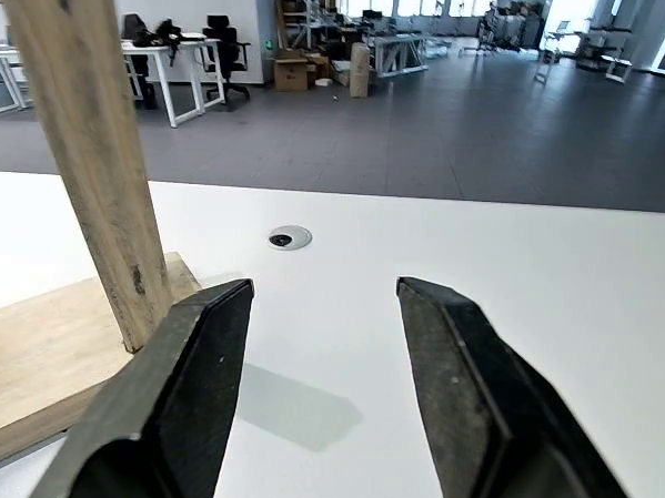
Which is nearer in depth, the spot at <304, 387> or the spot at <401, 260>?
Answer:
spot at <304, 387>
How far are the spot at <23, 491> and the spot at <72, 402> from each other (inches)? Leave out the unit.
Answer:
2.1
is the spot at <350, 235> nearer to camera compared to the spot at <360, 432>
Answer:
nope
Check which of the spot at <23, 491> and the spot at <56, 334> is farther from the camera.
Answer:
spot at <56, 334>
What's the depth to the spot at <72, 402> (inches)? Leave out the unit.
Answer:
8.4
